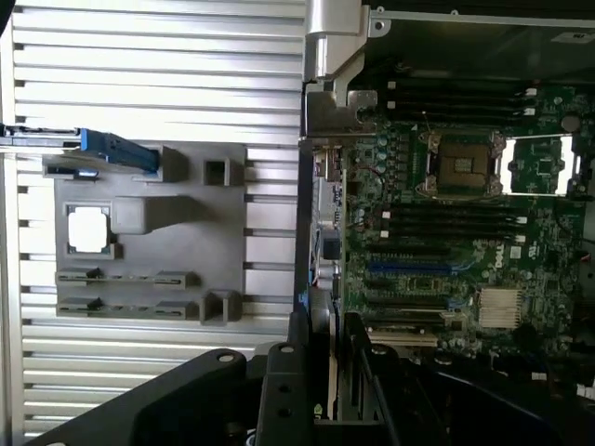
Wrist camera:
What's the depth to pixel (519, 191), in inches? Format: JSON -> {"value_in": 15.8}
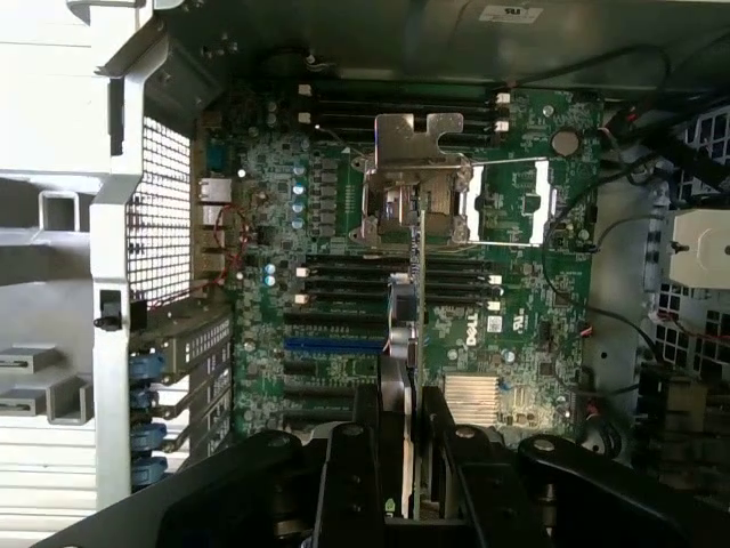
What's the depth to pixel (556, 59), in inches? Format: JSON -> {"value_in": 11.5}
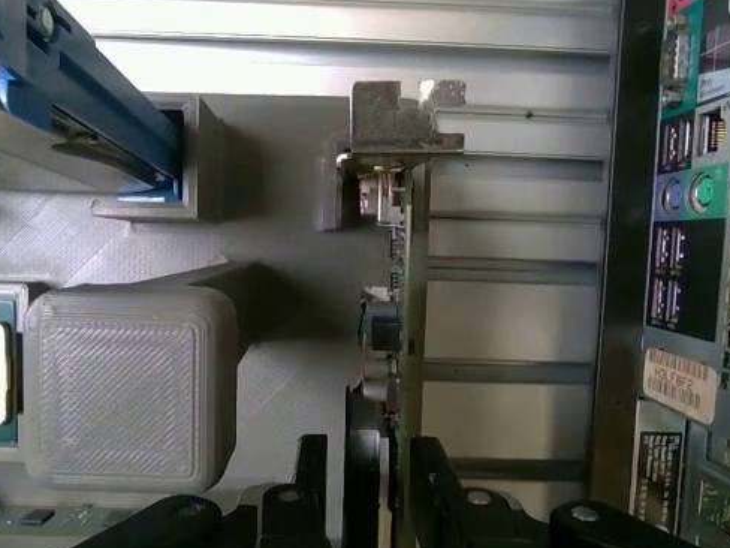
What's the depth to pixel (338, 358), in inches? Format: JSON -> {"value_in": 8.7}
